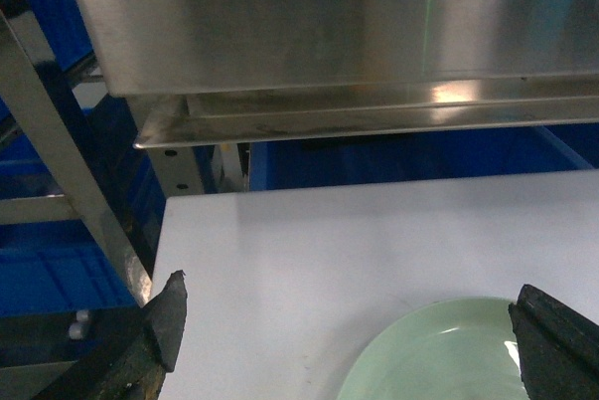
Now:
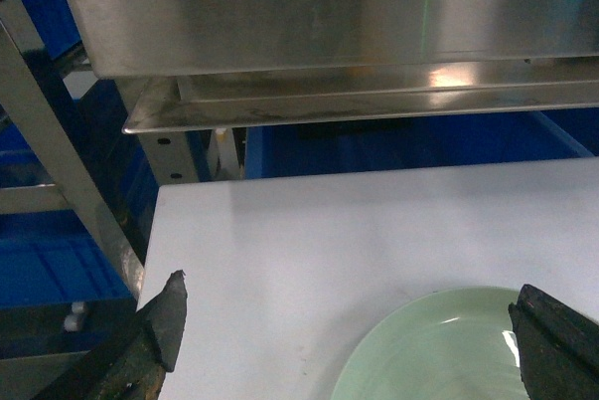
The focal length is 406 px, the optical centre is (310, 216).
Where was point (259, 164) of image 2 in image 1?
[264, 176]
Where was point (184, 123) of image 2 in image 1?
[192, 139]
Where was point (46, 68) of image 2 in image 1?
[56, 79]
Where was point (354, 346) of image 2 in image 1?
[357, 356]
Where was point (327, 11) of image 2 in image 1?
[331, 33]
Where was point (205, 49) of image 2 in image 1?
[214, 68]
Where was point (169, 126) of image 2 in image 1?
[178, 142]
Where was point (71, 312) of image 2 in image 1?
[75, 321]
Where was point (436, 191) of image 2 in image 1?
[437, 203]
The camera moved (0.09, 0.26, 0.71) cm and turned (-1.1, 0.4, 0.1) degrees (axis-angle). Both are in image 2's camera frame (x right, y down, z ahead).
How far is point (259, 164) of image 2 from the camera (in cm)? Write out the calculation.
Same point in image 1: (264, 176)
Lens distortion: small
Corrected for the turn = (264, 176) rotated by (1.1, -0.4, -0.1) degrees = (261, 168)
Parallax in y = 168 - 164 = 4 px, too small to triangulate
Depth ≈ 41.0 cm
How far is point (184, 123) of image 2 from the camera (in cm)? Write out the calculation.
Same point in image 1: (192, 139)
Lens distortion: small
Corrected for the turn = (192, 139) rotated by (1.1, -0.4, -0.1) degrees = (188, 131)
Parallax in y = 131 - 123 = 8 px, too small to triangulate
Depth ≈ 23.4 cm
